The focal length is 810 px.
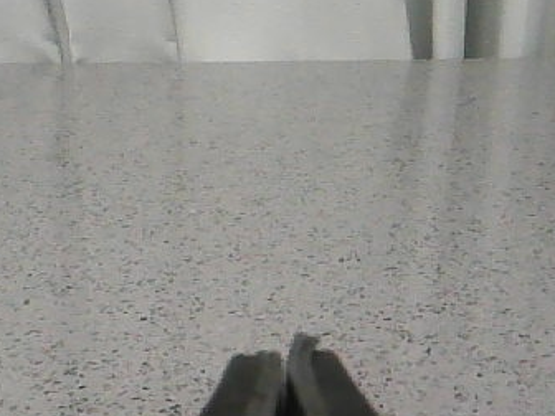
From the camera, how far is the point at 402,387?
10.18 inches

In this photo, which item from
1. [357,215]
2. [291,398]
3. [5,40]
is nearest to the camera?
[291,398]

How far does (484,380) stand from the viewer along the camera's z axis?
0.261 m

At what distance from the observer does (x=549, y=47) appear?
2.311 feet

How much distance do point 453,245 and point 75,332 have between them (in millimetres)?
164

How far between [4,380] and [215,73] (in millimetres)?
408

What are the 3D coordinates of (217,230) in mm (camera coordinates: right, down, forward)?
(-28, 10, 371)

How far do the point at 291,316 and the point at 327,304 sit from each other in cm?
1.6

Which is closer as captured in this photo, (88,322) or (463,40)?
(88,322)

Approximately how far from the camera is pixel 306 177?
1.414 ft

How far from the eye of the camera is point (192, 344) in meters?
0.283

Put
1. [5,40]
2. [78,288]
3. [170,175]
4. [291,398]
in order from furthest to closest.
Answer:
[5,40], [170,175], [78,288], [291,398]

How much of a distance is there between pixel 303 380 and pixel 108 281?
0.755 ft

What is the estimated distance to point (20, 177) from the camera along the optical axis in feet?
1.433

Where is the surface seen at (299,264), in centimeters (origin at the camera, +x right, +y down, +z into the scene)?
(0.9, 2.4, 33.7)

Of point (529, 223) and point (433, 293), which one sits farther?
point (529, 223)

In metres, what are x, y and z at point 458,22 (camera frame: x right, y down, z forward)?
(0.151, -0.155, 0.679)

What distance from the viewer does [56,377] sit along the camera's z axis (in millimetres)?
267

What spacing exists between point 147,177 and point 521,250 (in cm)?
19.7

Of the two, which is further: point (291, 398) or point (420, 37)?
point (420, 37)

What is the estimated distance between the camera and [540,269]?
0.331m

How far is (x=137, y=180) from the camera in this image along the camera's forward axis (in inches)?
16.90

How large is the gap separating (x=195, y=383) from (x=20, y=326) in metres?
0.077
